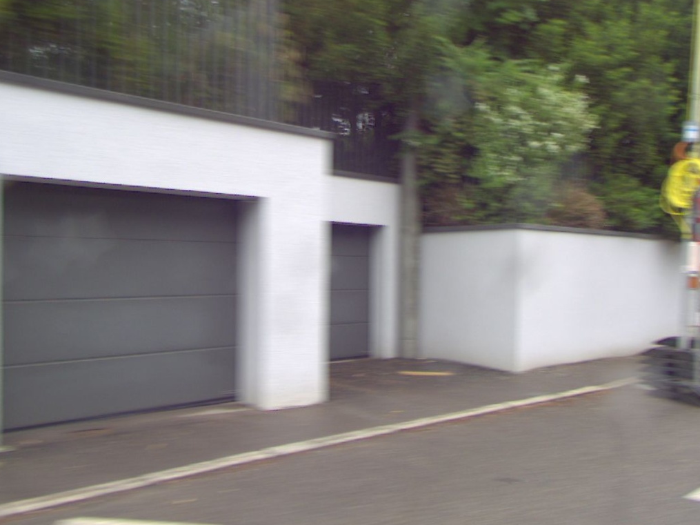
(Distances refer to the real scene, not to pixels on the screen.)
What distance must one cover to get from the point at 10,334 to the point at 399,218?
22.0 ft

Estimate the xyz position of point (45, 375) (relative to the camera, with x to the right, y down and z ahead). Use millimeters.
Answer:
(-2650, 943, 5730)

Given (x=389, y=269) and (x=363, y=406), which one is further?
(x=389, y=269)

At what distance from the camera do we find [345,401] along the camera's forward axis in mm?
7393

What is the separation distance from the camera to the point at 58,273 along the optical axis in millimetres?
5823

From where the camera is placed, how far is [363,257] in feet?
36.6

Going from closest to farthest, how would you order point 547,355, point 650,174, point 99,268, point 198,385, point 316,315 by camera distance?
point 99,268 < point 198,385 < point 316,315 < point 547,355 < point 650,174

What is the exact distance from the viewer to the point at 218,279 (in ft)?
22.9

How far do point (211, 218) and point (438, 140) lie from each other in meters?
5.03

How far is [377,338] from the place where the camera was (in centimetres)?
1110

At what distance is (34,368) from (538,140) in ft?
25.1

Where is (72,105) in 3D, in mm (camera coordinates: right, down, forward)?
(-2277, -1232, 5477)

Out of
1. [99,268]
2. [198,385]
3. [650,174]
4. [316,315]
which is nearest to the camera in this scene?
[99,268]

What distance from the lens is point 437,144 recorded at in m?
10.8

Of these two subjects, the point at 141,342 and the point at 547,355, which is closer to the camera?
the point at 141,342

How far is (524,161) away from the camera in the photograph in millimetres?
10396

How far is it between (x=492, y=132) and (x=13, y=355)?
7.31m

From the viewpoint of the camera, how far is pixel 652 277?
13.3 meters

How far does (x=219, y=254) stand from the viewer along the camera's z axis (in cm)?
692

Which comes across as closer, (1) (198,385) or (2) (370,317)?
(1) (198,385)

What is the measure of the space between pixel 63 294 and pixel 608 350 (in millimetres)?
9439

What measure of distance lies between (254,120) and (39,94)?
2.08m

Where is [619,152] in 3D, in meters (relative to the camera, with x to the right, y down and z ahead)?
(4.64, -1.82, 12.11)
